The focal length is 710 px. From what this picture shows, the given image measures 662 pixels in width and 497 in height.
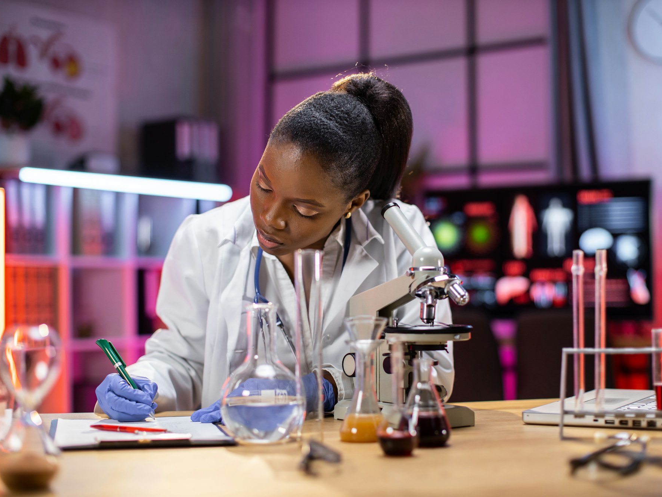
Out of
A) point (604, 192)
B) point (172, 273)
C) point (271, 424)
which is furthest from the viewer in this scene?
point (604, 192)

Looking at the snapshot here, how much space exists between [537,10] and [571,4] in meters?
0.28

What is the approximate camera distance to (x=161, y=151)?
468cm

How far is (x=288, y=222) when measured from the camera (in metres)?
1.56

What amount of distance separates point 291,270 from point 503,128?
3190mm

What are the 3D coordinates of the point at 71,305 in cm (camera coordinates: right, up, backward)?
(-141, -31, -387)

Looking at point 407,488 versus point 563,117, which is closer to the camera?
point 407,488

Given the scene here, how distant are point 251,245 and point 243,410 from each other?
77 cm

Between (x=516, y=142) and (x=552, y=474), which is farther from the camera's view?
(x=516, y=142)

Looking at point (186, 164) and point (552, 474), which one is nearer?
point (552, 474)

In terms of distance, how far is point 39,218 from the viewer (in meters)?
3.73

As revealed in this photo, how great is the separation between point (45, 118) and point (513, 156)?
2.96m

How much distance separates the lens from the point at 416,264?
124 centimetres

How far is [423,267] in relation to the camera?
4.04ft

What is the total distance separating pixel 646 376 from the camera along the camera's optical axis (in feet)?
12.4

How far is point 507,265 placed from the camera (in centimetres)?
426

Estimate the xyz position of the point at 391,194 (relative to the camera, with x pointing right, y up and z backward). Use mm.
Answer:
(156, 138, -1810)

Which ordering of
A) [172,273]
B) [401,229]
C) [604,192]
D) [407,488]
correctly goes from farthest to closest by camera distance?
[604,192] → [172,273] → [401,229] → [407,488]

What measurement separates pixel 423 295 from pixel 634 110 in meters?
3.58

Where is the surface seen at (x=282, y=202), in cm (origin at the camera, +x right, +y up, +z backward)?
(-10, 10, -153)

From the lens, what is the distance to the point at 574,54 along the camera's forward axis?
14.2ft

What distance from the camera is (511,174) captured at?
464 cm

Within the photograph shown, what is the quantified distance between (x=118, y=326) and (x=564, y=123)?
2.93 metres
